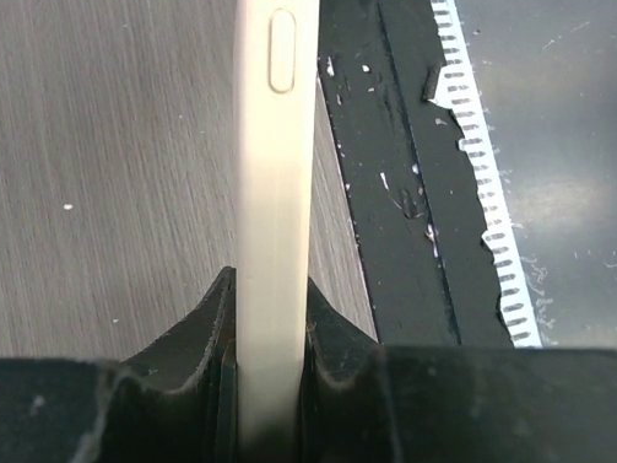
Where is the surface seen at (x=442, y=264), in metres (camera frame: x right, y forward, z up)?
(0.099, 0.365, -0.024)

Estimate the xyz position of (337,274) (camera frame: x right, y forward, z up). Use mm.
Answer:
(20, 346, -30)

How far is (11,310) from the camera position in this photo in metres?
0.29

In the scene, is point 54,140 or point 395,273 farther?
point 395,273

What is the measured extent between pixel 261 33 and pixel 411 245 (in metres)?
0.30

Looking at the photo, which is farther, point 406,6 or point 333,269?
point 406,6

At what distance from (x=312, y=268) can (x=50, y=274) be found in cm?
17.2

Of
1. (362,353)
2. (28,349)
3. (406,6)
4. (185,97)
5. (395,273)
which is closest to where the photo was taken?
(362,353)

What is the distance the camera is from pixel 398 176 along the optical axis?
36.6 cm

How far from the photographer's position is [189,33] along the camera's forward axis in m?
0.34

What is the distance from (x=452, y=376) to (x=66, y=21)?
0.37 m

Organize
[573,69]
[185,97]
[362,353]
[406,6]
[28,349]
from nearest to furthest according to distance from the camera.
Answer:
[362,353]
[28,349]
[185,97]
[406,6]
[573,69]

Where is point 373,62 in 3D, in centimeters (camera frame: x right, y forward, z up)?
(5.0, 37.3, 13.1)

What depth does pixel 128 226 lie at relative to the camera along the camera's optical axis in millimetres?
312

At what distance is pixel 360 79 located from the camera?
368 mm

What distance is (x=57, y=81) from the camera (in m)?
0.31

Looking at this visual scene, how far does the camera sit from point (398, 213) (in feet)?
1.19

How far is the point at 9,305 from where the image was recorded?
0.29 meters

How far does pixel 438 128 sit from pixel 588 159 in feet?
0.45

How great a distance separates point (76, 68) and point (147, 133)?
6.6 centimetres

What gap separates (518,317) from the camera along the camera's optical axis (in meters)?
0.38

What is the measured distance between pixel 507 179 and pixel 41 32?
359 millimetres

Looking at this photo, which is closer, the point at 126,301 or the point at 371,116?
the point at 126,301
